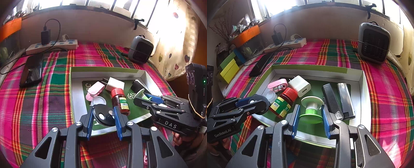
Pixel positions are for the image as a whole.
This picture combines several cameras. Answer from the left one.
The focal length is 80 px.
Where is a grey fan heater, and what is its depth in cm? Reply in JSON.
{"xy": [141, 50], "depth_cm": 30.6}
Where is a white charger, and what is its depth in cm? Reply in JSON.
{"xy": [114, 84], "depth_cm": 18.1}
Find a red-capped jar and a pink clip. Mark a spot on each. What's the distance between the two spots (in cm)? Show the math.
Red-capped jar: at (120, 101), depth ≈ 14.1 cm
Pink clip: at (95, 90), depth ≈ 15.0 cm
Offset in the image plane ≈ 5.0 cm
Depth offset = 15.0 − 14.1 = 0.9 cm
Distance = √(offset in the image plane² + depth offset²) = √(5.0² + 0.9²) = 5.1 cm
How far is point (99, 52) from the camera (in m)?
0.32
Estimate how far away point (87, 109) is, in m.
0.15
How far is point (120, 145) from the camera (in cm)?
11.6
